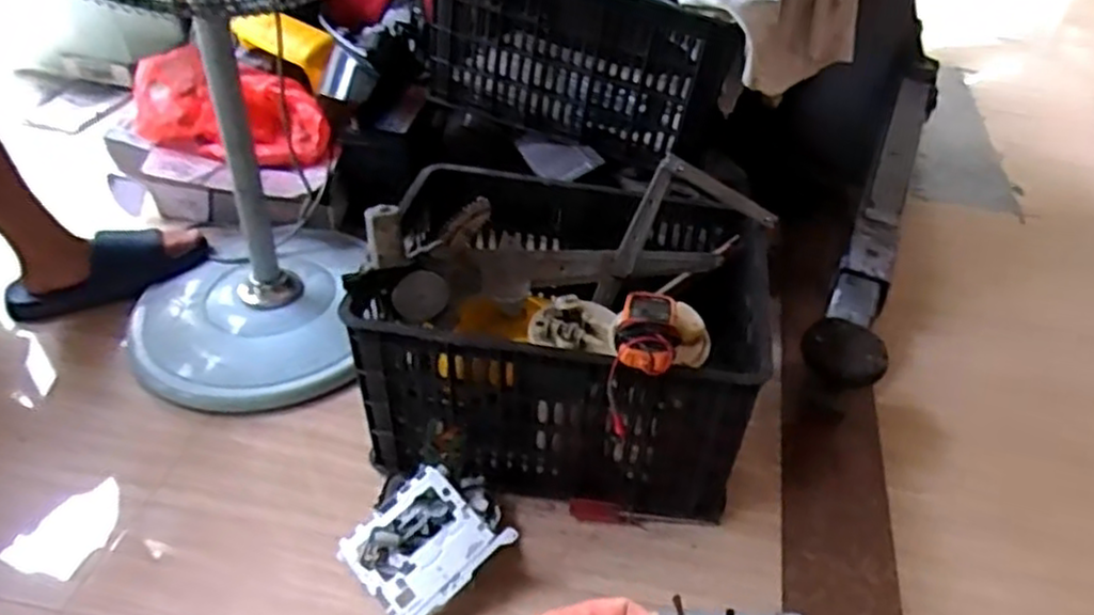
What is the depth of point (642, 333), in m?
0.84
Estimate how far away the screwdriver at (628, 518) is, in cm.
100.0
